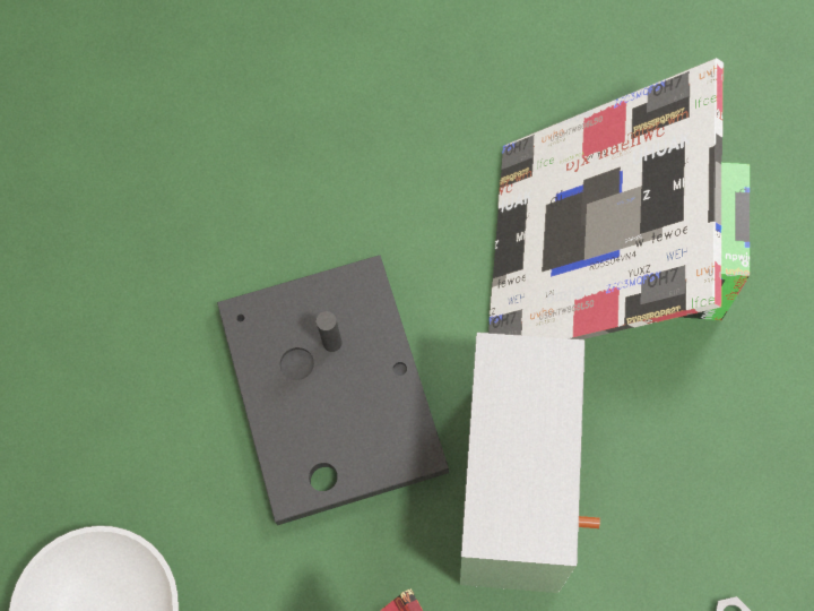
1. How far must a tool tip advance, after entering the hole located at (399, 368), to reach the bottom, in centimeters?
0.4 cm.
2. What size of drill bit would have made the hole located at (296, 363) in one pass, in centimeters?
2.2 cm.
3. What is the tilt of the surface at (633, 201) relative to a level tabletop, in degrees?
47°.
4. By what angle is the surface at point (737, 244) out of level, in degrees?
0°.
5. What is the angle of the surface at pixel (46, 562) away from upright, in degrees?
22°.
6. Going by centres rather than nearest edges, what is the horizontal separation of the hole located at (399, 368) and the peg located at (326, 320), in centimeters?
4.7 cm.
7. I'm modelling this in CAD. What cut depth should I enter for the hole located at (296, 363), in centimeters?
0.4 cm.
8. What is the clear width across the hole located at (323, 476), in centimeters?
1.8 cm.
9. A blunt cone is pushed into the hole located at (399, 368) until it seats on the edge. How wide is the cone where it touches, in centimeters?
0.9 cm.
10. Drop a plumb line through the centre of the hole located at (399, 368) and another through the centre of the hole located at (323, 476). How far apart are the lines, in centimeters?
8.3 cm.
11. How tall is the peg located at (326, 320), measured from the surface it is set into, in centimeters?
4.1 cm.
